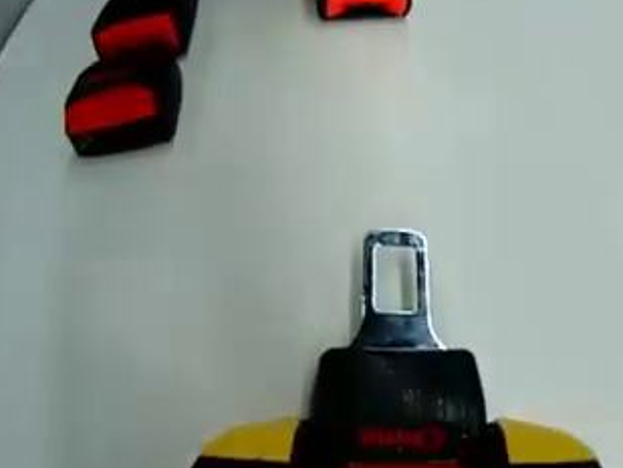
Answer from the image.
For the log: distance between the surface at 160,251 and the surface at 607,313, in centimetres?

17.5

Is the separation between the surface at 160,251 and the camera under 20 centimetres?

Yes

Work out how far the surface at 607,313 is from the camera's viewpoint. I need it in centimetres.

13.5

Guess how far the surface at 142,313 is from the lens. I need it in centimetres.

14.6

